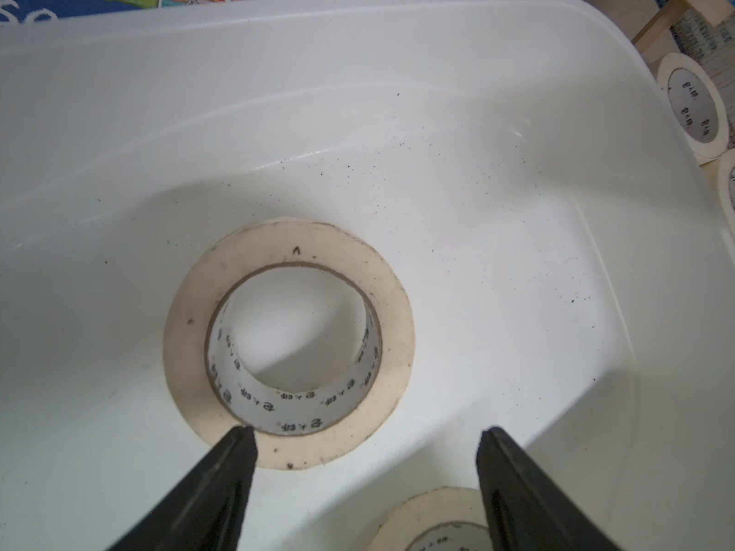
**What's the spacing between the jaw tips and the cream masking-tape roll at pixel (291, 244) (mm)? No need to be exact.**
75

